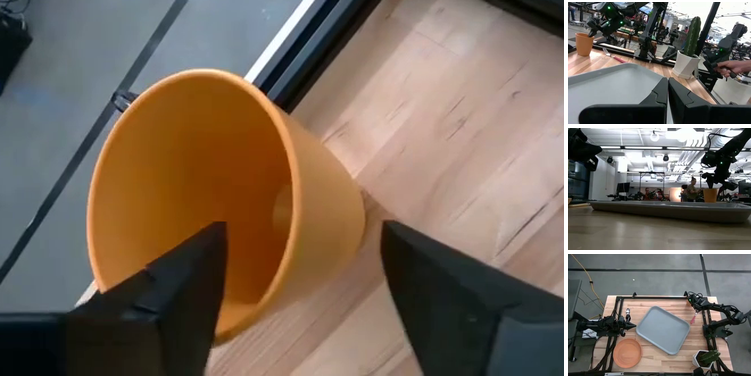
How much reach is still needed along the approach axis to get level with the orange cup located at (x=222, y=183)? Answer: about 52 millimetres
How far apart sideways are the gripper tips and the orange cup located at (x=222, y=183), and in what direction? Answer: left 34 millimetres
